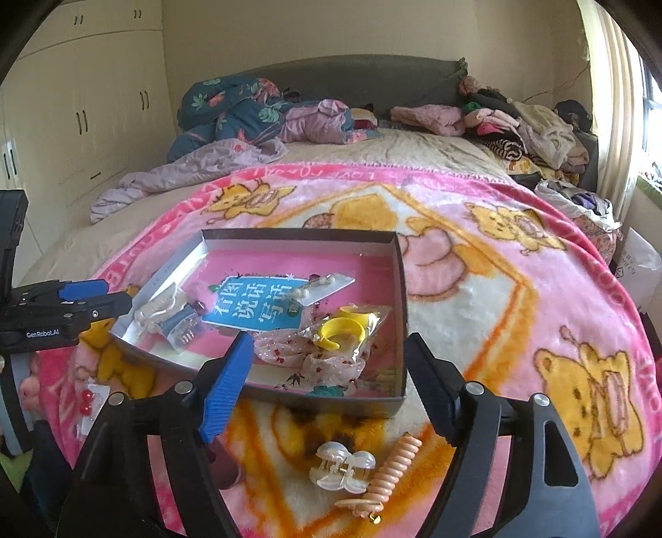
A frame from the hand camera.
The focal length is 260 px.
[request] Could you tell me how far apart the point at 220,341 and the point at 509,310 really are? Tell me briefly.
[reply] approx 13 inches
[request] Between the point at 293,207 and the point at 179,366, how far is it? Tell me briefly.
[reply] It comes to 15 inches.
[request] Give an estimate of the distance between the point at 169,156 and the point at 372,333. Tell me briefly.
[reply] Straight line: 55 inches.
[request] Which of the point at 293,207 and the point at 220,341 is at the greater distance from the camera? Tell me briefly.
[reply] the point at 293,207
[request] Relative to the camera, is the point at 372,333 nearer than the point at 305,368?
[reply] no
[request] Report the depth value at the point at 179,366. Tell me briefly.
[reply] Maybe 7 inches.
